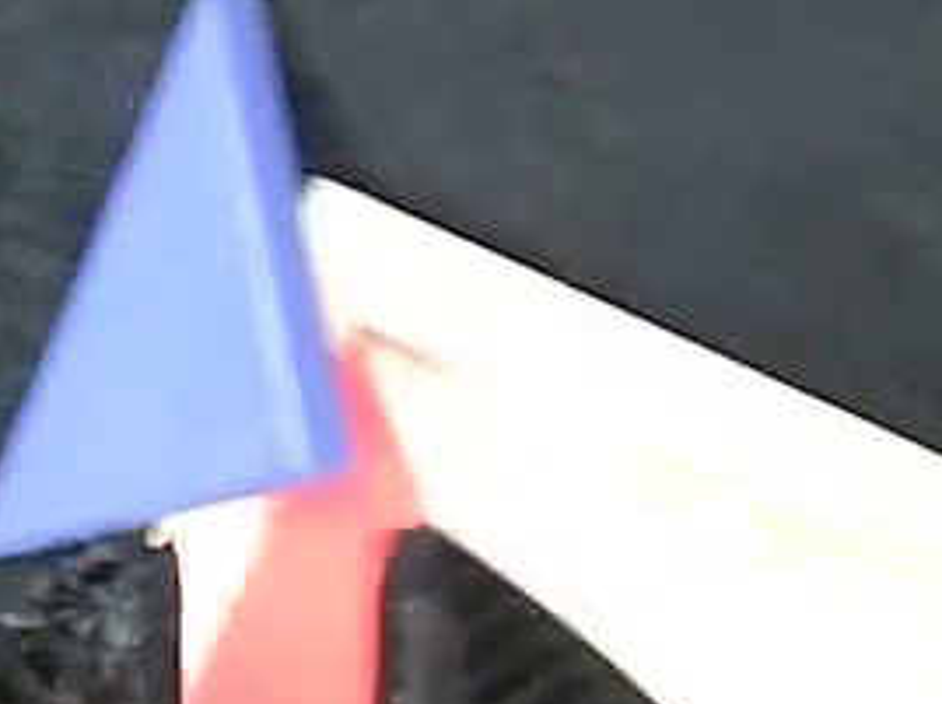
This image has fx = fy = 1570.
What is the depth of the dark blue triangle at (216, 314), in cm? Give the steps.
True span: about 2.8 cm
Endpoints: (82, 259), (331, 362)
Span in pixels = sqrt((331 - 82)^2 + (362 - 259)^2) = 269 px
Distance from the camera = focal length * true span / span in pixels = 1570 * 2.8 / 269 = 16.3 cm
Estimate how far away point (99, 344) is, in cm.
15.7
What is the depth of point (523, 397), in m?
0.161
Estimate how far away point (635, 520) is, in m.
0.166
